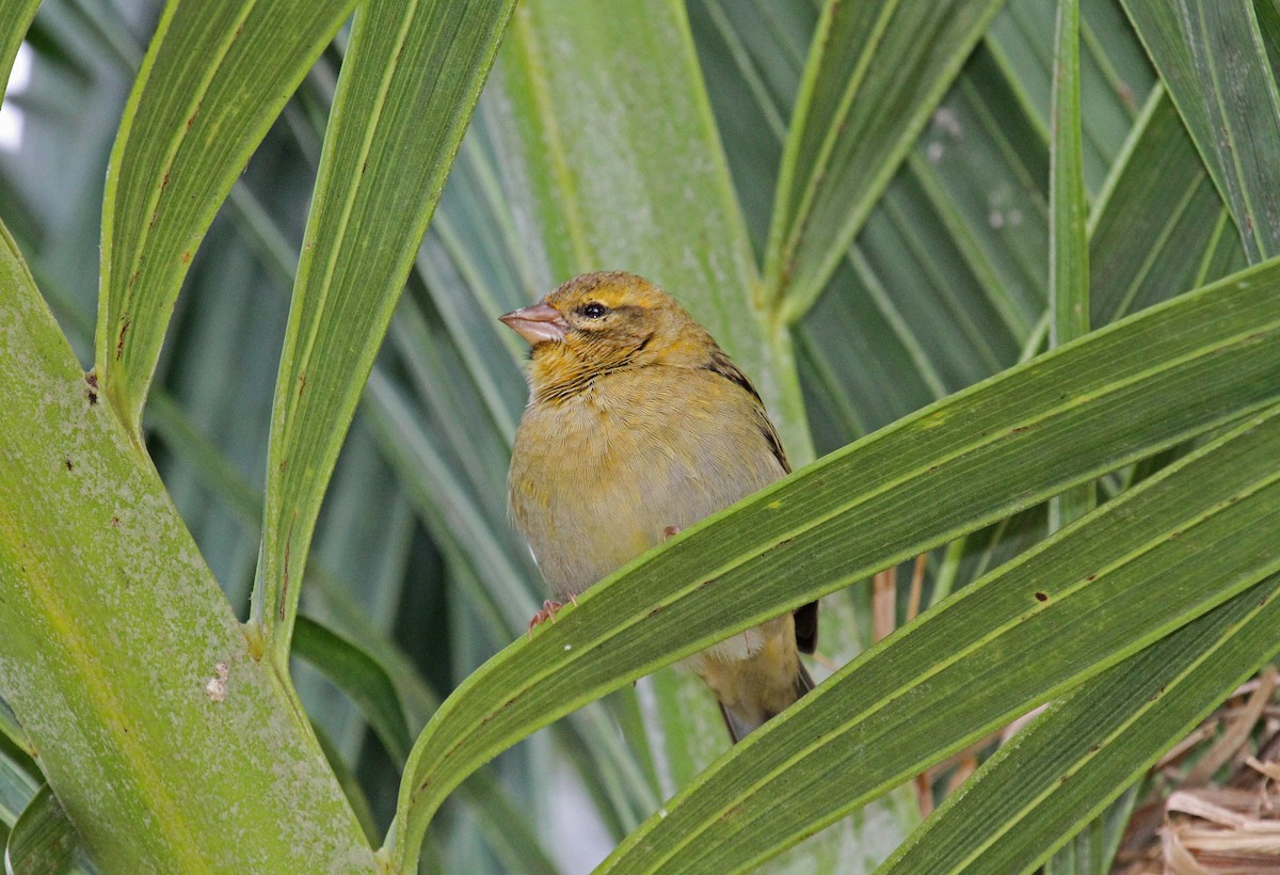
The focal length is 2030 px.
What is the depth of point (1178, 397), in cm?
27.9
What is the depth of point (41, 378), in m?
0.283
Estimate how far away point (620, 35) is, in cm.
37.6
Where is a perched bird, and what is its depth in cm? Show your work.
Location: (644, 461)
Edges: (563, 285), (763, 719)
Apparent size = √((763 − 563)² + (719 − 285)²) = 478 px
True size ≈ 9.8 cm
Distance from the camera = focal length × true size ÷ apparent size = 2030 × 9.8 ÷ 478 = 41.6 cm
